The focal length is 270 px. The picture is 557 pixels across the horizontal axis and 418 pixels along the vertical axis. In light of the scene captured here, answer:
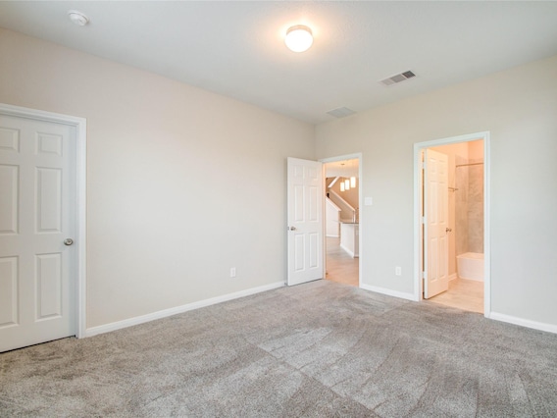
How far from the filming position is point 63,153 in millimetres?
2761

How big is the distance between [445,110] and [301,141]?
7.33 feet

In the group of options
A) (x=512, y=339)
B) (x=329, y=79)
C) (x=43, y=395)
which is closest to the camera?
(x=43, y=395)

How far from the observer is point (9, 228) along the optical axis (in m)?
2.53

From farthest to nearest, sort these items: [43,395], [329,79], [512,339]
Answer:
[329,79], [512,339], [43,395]

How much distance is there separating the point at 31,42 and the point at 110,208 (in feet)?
5.24

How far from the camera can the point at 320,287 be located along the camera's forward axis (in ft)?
14.3

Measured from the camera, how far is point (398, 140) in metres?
3.86

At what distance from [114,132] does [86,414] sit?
244cm

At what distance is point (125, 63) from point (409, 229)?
13.0 ft

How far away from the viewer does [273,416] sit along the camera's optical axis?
1662mm

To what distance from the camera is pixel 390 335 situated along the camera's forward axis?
8.80 feet

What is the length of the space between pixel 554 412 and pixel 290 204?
3509 millimetres

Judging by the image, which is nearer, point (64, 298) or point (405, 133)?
point (64, 298)

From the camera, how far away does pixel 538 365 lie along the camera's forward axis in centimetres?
210

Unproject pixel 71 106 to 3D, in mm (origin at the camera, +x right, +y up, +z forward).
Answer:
(-1987, 987, 2737)

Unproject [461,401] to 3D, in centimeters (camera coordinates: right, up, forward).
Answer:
(119, -125, 173)

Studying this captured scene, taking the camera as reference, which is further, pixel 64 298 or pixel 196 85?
pixel 196 85

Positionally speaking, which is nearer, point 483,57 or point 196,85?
point 483,57

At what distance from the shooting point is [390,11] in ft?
6.89

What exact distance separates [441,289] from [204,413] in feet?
12.1

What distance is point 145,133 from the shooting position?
3132 mm

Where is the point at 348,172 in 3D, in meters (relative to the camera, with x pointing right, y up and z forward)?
(2.22, 1.16, 8.53)
